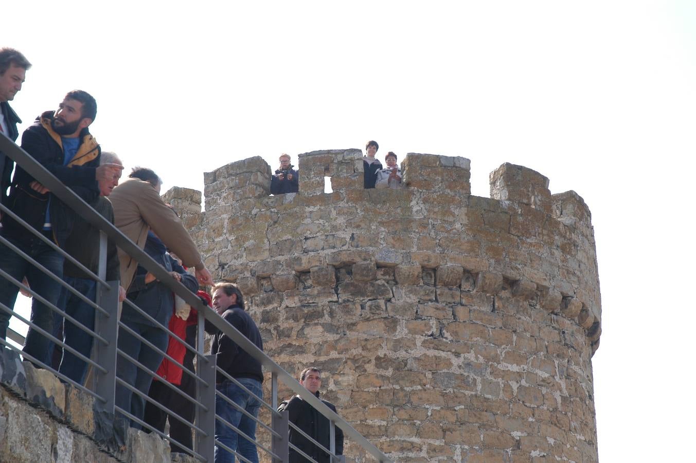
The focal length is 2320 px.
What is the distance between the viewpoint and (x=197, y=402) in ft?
33.3

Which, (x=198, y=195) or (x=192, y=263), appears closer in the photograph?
(x=192, y=263)

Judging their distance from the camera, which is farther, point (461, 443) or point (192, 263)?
point (461, 443)

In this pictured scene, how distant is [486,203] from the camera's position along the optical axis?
20.8 m

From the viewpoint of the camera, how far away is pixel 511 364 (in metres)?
20.1

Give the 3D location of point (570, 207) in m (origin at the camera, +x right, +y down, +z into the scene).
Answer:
(2.15, -0.24, 22.41)

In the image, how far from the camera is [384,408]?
62.8 feet

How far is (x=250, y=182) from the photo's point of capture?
21.2 m

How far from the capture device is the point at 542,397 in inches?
805

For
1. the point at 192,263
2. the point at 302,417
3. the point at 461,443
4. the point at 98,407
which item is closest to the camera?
the point at 98,407

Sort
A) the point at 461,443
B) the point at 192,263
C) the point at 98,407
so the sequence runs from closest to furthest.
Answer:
1. the point at 98,407
2. the point at 192,263
3. the point at 461,443

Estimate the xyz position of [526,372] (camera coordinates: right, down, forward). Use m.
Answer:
(1.56, 1.23, 20.28)

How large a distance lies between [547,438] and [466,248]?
1.80 m

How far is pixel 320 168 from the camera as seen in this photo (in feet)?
68.4

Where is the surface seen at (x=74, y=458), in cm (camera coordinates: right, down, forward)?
(-96, 79, 812)

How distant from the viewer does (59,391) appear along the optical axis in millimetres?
7996

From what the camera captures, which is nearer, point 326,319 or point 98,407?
point 98,407

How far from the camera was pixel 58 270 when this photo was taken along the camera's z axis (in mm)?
9023

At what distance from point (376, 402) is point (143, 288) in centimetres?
833

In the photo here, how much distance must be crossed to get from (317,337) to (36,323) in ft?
36.5

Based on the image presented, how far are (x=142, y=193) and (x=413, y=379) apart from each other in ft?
27.2

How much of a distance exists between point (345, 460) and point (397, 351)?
5746 mm

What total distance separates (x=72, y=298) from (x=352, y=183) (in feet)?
36.4
